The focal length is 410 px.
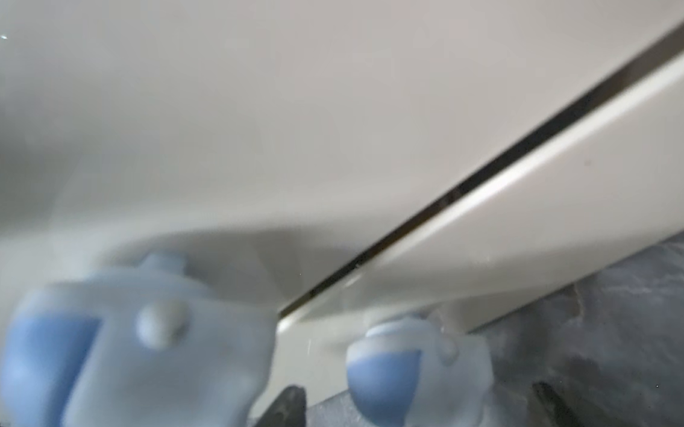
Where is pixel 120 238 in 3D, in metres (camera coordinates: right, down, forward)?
(-0.029, 0.003, 0.061)

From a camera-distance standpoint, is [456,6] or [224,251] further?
[224,251]

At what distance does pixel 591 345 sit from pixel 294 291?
0.07 meters

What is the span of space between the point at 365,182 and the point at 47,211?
0.123 ft

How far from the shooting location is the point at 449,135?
1.96 inches

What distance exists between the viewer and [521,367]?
10.3 cm

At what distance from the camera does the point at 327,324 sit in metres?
0.10

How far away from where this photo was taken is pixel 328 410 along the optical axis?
0.524 ft

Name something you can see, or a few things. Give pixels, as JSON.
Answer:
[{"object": "glossy cream lowest drawer", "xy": [634, 158]}]

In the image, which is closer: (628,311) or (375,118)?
(375,118)

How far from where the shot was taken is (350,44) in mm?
39

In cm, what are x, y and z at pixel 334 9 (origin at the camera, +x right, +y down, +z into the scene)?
(-0.1, -1.8, 3.7)

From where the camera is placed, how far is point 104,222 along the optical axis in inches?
2.30

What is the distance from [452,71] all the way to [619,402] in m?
0.08

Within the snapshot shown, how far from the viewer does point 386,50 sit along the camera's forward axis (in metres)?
0.04

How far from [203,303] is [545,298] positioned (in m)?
0.08

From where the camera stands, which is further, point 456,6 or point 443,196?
point 443,196

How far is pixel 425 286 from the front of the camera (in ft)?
0.27
